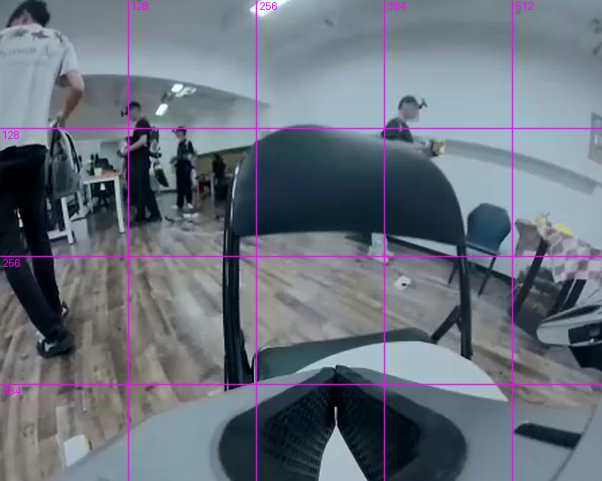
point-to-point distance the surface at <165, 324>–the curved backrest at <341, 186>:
1.06 meters
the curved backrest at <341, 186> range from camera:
0.30 meters
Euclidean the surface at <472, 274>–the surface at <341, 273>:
1.60 meters
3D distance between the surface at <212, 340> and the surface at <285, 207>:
0.82 meters
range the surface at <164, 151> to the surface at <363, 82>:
6.06 meters
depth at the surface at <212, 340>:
0.82 meters
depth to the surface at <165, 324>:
0.88 meters
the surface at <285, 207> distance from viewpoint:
0.28 meters
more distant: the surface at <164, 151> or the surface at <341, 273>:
The surface at <164, 151>
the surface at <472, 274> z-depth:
1.80 meters
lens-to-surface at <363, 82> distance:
2.49 meters
